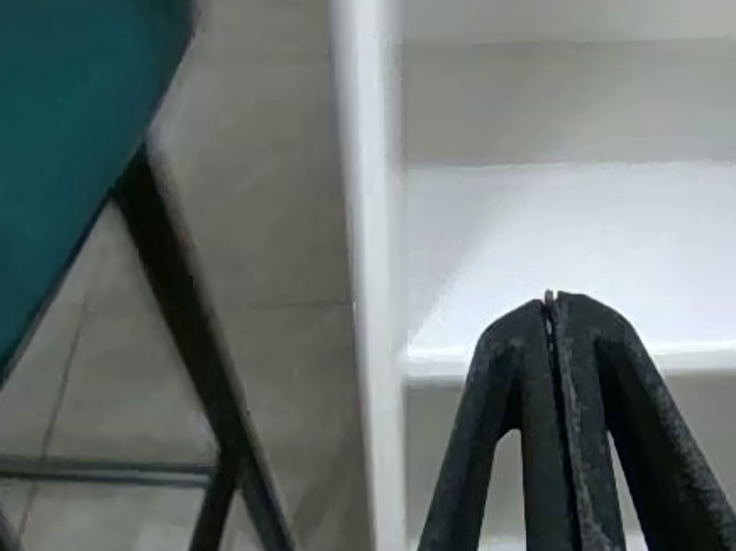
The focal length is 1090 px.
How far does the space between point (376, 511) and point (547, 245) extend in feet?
0.601

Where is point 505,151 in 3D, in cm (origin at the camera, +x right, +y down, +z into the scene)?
(8.8, -7.8, 69.7)

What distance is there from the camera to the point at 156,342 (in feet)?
4.214

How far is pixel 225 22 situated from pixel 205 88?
207mm

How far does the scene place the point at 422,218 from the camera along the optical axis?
645mm

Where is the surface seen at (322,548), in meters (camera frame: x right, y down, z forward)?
(-0.042, 0.262, 1.037)

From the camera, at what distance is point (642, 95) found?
74.4cm

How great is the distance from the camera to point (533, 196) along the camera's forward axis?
0.661 m

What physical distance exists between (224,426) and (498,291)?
35.6 cm

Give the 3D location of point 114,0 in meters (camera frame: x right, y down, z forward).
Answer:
(-0.123, -0.134, 0.567)

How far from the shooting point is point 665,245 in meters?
0.619

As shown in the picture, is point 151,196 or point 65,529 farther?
point 65,529

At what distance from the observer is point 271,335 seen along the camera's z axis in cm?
127.7

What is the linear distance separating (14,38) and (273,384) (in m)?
0.734

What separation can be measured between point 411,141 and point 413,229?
0.092 m

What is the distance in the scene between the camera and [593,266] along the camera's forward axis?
60.8cm

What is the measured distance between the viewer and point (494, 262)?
24.16 inches

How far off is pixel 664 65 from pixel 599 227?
0.656 ft

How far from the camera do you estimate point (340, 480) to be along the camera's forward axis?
3.609 feet
